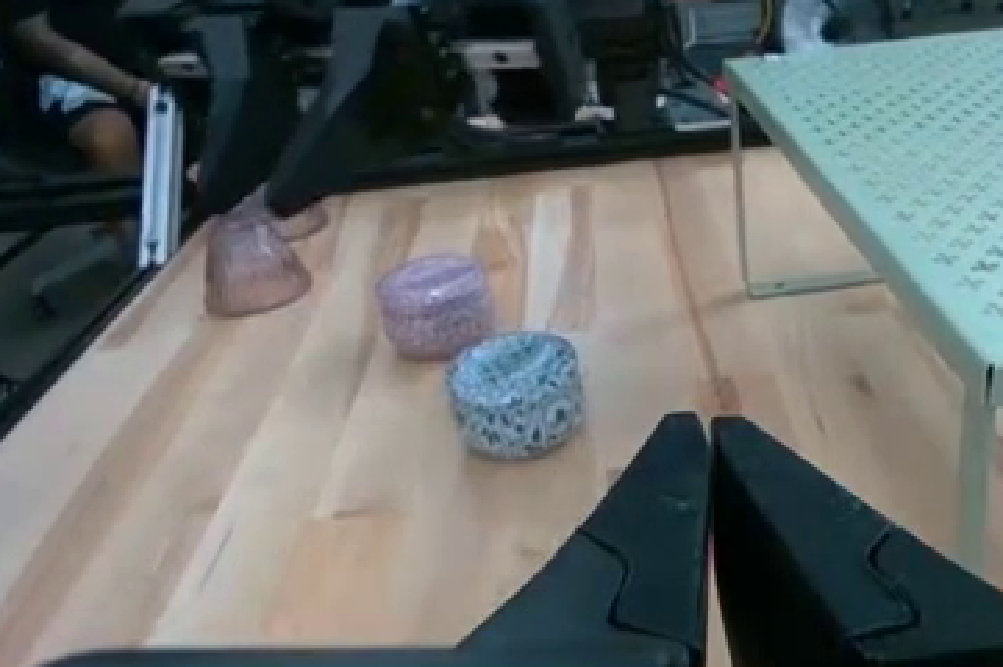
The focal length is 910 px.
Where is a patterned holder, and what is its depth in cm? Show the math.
Pixel: (515, 373)
Opposite edges: (454, 406), (583, 385)
Size in pixels = √((583 − 454)² + (406 − 385)²) = 131 px
Physical size ≈ 5.7 cm
Distance from the camera = focal length × physical size / size in pixels = 910 × 5.7 / 131 = 39.6 cm
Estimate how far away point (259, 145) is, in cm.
32.9
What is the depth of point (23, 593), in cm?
36.1
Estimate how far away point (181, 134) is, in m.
0.700
